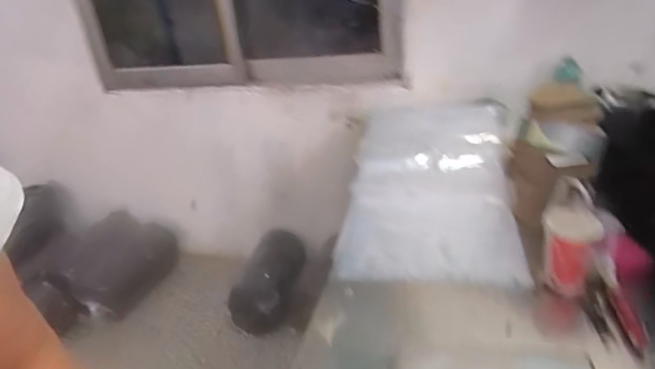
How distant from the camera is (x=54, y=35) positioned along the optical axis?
1.71 meters

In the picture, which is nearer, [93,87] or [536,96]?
[536,96]

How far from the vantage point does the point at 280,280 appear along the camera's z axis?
64.47 inches

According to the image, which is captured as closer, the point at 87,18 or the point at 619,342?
the point at 619,342

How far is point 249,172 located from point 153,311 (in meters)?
0.69

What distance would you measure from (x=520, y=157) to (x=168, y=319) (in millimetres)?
1425

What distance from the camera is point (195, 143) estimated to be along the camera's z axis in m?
1.86

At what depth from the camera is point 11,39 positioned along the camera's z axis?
1733 millimetres

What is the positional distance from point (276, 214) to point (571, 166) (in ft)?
4.02

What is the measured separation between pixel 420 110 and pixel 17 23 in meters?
1.51

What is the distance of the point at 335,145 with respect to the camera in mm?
1611

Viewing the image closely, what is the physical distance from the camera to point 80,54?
173.6 centimetres

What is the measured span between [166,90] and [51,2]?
48.6 cm

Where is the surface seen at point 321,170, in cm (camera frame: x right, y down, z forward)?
(-2.1, -5.1, 171.1)

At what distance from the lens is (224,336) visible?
5.355 feet

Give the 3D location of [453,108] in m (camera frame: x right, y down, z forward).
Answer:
(0.378, -0.227, 1.374)

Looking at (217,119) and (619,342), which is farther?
(217,119)

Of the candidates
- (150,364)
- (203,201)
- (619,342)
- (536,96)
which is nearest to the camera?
(619,342)

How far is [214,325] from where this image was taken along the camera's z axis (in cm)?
167.9

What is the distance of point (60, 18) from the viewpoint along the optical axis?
1673 mm

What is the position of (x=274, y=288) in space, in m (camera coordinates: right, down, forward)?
(-0.192, 0.371, 1.640)

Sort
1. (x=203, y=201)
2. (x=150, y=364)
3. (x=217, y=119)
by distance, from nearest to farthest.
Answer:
(x=150, y=364), (x=217, y=119), (x=203, y=201)

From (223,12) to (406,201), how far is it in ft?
3.07
